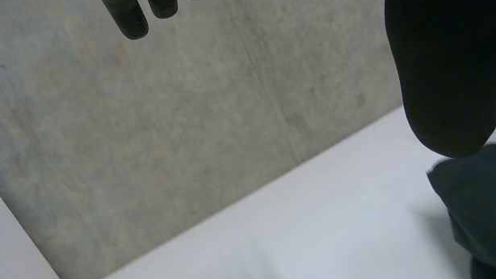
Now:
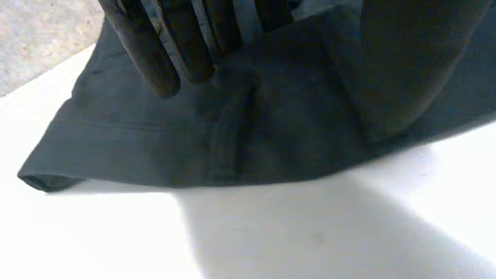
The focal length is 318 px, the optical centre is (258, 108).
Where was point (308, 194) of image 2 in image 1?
out of view
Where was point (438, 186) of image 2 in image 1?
out of view
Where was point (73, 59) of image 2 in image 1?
[264, 188]
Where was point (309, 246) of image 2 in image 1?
out of view
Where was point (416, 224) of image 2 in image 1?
out of view
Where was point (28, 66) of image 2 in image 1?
[235, 191]
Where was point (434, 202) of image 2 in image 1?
out of view
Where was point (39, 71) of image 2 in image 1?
[240, 195]
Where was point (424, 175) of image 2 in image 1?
out of view
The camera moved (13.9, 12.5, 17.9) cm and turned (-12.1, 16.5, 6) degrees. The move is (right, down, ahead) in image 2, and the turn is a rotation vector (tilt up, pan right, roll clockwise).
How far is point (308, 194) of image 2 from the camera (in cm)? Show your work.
In image 1: out of view, so can't triangulate
Depth ≈ 27.7 cm
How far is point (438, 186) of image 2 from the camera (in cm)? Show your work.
In image 1: out of view, so can't triangulate
Depth ≈ 25.7 cm
